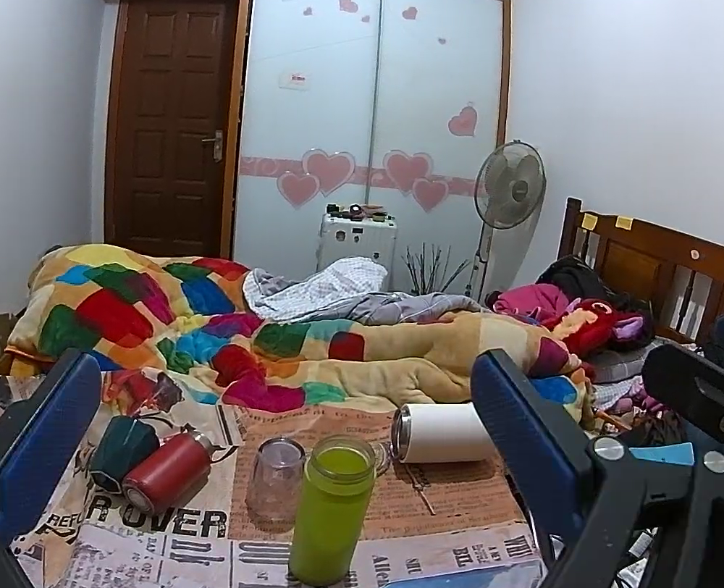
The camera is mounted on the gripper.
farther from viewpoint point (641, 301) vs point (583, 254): point (583, 254)
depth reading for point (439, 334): 1.00 meters
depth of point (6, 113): 1.35 meters
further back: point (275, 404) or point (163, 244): point (163, 244)
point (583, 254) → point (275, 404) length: 1.46 meters
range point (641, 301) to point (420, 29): 1.81 meters
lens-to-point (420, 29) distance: 2.15 meters
